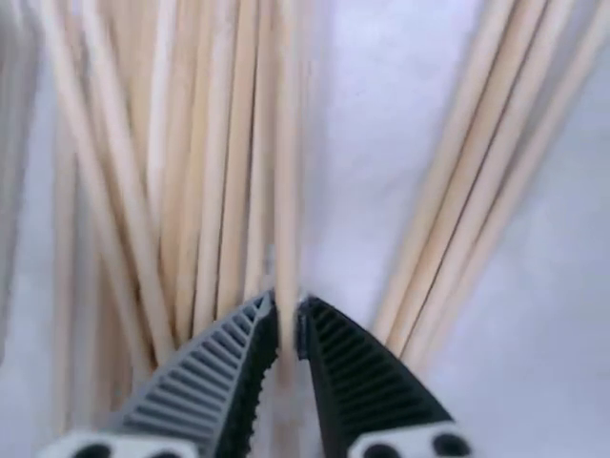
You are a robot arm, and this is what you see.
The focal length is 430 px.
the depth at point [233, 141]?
13.6 centimeters

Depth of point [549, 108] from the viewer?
11.0 centimeters

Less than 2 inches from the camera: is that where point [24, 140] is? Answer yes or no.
no

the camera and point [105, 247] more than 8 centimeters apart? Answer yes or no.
yes

